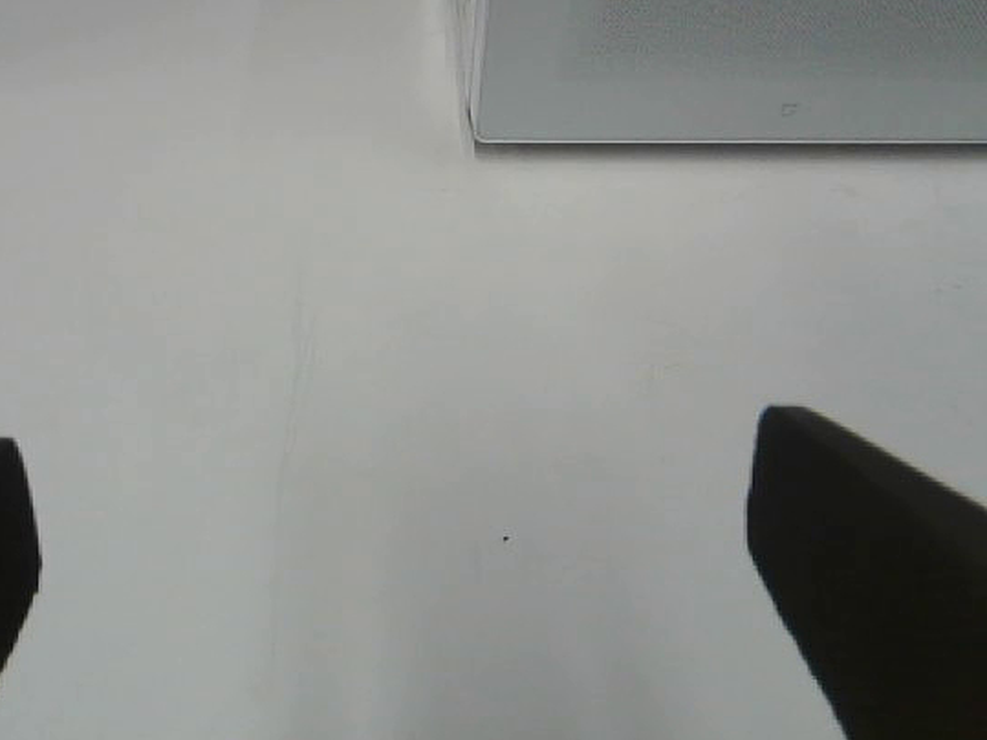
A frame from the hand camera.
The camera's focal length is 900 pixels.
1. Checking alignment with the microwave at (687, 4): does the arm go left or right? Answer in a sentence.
Relative to the end effector, the microwave at (687, 4) falls on the right.
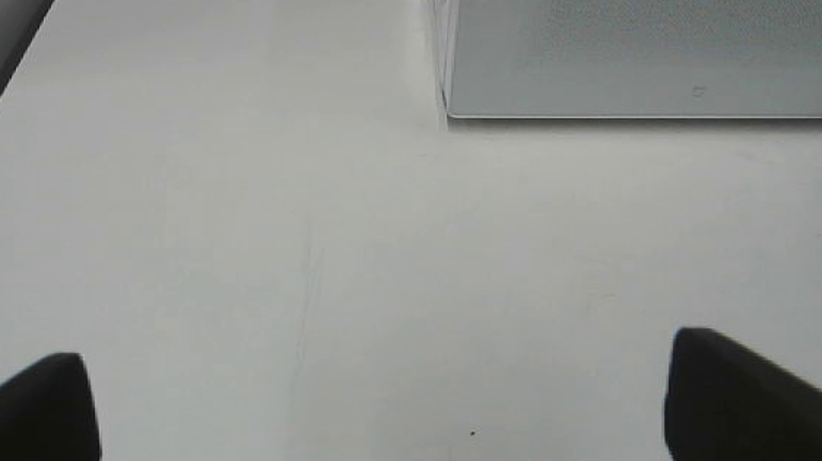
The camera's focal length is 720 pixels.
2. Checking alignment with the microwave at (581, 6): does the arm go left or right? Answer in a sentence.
Relative to the end effector, the microwave at (581, 6) falls on the right.
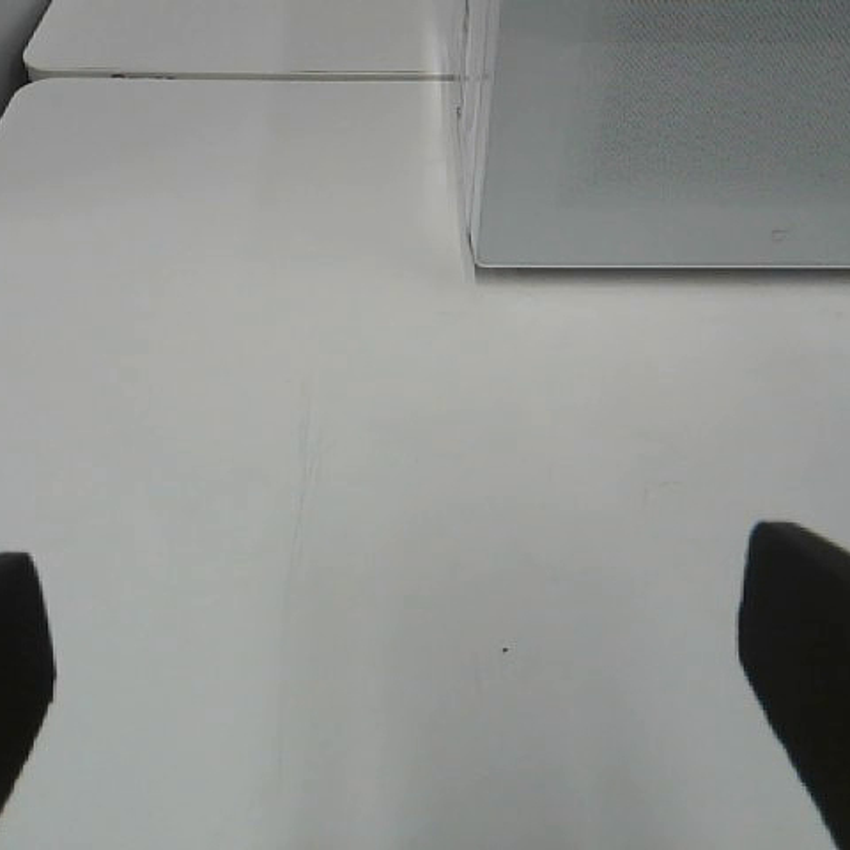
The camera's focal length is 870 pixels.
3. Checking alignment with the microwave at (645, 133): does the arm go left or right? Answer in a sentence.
Relative to the end effector, the microwave at (645, 133) falls on the right.
